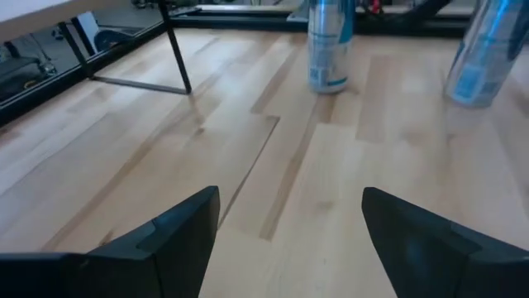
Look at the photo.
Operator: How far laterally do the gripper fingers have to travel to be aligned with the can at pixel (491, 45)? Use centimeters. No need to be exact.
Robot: For the can at pixel (491, 45): 21 centimetres right.
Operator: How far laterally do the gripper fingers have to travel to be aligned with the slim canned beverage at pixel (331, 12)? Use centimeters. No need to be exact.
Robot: For the slim canned beverage at pixel (331, 12): 6 centimetres right.
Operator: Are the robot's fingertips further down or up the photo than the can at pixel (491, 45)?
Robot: The robot's fingertips are further down in the photo.
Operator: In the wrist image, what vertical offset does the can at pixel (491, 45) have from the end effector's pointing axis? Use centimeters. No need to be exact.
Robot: Offset is 6 centimetres up.
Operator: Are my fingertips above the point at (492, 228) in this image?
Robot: Yes.
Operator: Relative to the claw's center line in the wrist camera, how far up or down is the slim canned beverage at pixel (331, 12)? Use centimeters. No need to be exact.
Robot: Approximately 10 centimetres up.
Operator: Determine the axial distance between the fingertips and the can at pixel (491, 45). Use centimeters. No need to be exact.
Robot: I'd say 18 centimetres.
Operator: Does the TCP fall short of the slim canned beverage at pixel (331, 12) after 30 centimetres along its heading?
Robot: No
